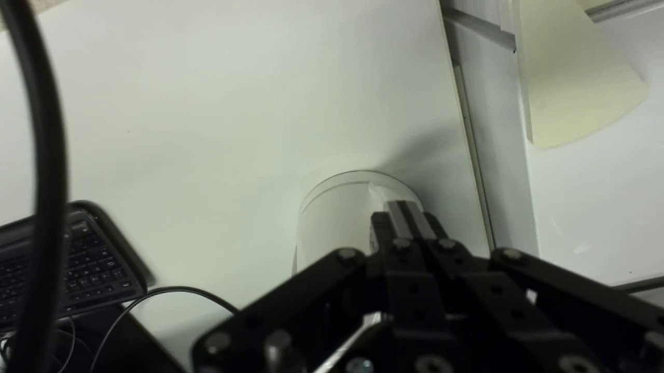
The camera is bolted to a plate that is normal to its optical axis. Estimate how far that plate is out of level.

29 degrees

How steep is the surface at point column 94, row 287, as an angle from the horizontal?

2 degrees

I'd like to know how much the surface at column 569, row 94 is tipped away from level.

4 degrees

